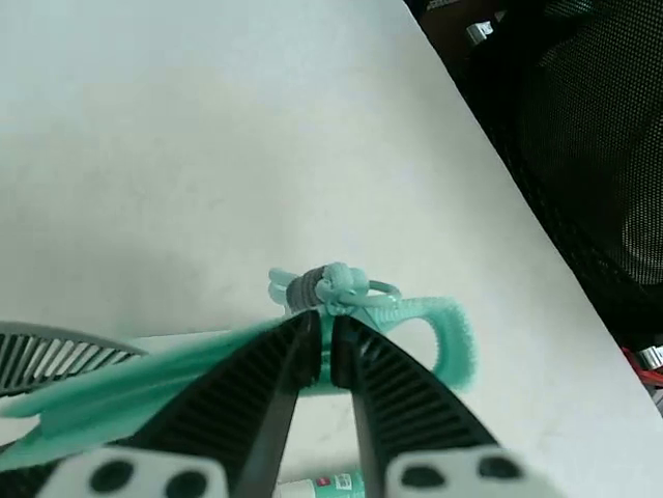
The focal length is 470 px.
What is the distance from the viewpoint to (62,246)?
282 mm

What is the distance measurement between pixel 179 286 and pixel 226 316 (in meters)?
0.035

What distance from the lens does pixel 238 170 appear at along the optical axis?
12.82 inches

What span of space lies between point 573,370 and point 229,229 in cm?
30.3

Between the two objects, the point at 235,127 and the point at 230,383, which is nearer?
the point at 230,383

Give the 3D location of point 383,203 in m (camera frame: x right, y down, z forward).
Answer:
(0.032, -0.035, 0.360)

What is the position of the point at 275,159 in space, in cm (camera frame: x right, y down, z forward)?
(-4.8, -6.5, 33.6)

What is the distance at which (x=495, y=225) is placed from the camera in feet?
1.283

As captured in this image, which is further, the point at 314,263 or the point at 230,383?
the point at 314,263

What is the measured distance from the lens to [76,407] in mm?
135

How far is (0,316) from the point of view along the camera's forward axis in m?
0.265

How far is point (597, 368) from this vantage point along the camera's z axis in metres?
0.401

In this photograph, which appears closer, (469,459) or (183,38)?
(469,459)

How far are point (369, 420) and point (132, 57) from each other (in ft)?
1.019

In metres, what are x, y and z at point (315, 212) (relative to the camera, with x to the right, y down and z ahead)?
(-0.020, -0.027, 0.340)

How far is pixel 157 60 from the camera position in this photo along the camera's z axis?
1.046ft

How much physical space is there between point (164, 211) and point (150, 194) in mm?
13

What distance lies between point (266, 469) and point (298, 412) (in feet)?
0.756

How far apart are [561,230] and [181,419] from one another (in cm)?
39.9

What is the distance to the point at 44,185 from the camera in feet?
0.931

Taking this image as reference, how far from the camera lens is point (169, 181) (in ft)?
1.012
